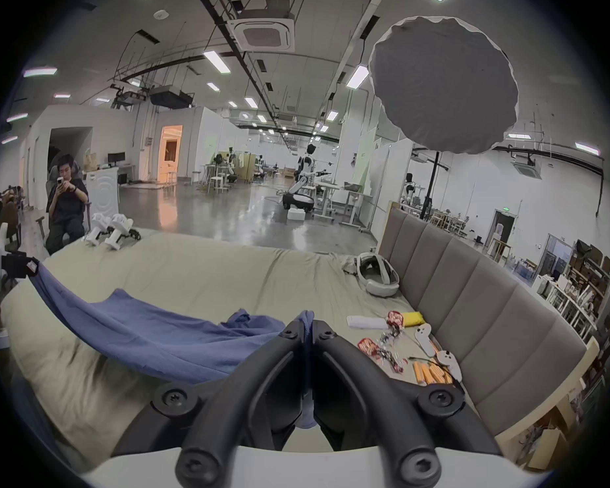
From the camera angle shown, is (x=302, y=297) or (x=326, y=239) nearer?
(x=302, y=297)

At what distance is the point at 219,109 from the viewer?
228.09 inches

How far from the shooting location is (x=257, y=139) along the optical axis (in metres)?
6.505

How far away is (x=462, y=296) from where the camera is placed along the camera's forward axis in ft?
1.479

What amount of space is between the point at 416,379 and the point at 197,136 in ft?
25.414

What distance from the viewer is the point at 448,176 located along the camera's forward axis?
6.506 meters

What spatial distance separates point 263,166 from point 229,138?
6.358ft

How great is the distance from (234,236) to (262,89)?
6.415m

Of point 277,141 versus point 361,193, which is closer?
point 361,193

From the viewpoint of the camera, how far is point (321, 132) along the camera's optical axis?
639.7 centimetres

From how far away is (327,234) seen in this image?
3081 mm

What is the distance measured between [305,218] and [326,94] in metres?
5.098

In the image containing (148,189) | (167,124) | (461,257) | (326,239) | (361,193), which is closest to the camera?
(461,257)

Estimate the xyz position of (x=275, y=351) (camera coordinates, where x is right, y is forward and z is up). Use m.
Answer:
(-0.013, 0.073, -0.047)

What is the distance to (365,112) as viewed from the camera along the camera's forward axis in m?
4.848

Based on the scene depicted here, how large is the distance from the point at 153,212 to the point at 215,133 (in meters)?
4.932

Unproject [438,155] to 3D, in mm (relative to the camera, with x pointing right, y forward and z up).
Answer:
(967, 1038, 646)

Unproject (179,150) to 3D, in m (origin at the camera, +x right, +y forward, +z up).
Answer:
(-4.677, 5.420, 3.504)

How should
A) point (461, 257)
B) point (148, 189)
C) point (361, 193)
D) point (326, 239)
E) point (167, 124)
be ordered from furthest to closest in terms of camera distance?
1. point (167, 124)
2. point (148, 189)
3. point (361, 193)
4. point (326, 239)
5. point (461, 257)

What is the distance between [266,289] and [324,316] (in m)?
0.243

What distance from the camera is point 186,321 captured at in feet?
1.463

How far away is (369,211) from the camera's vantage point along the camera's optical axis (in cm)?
370.1

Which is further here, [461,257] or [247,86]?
[247,86]
